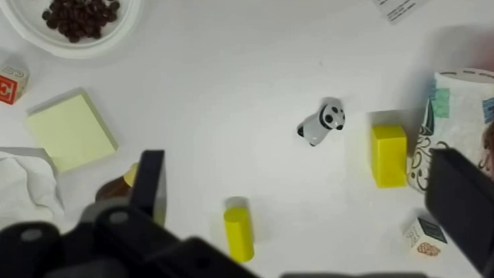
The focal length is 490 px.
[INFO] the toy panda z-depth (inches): 21
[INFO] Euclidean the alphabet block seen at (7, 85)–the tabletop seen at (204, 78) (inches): 8
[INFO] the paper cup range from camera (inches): 17
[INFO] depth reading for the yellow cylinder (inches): 22
